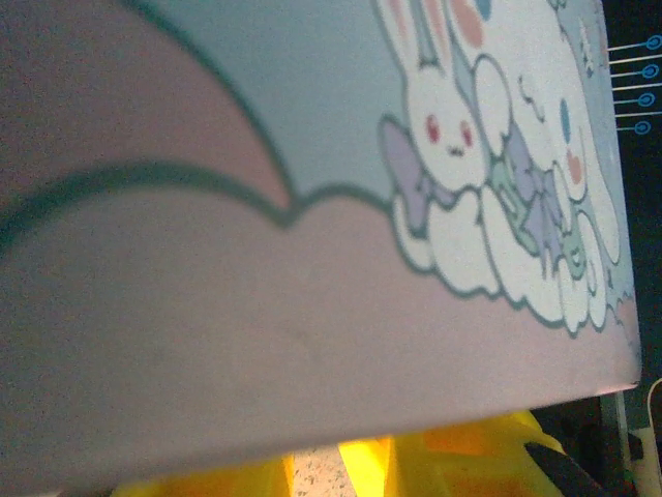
For this image, is pixel (658, 270) less than 23 cm away from the camera? Write 1 for yes and 0 for no.
0
For this image, is pixel (217, 293) less than 7 cm away from the camera? Write 1 for yes and 0 for no.
1
For this image, is pixel (266, 470) less than 8 cm away from the camera? Write 1 for yes and 0 for no.
1
For this image, is pixel (142, 141) less than 6.3 cm away from the camera? Write 1 for yes and 0 for no.
1
For this image, is pixel (280, 60) less than 6 cm away from the camera? Write 1 for yes and 0 for no.
1
For this image, is pixel (642, 425) less than 24 cm away from the camera? Write 1 for yes and 0 for no.
1
For this image, determine the depth of pixel (365, 252). Round it. Tell me briefly.
It's 5 cm away.
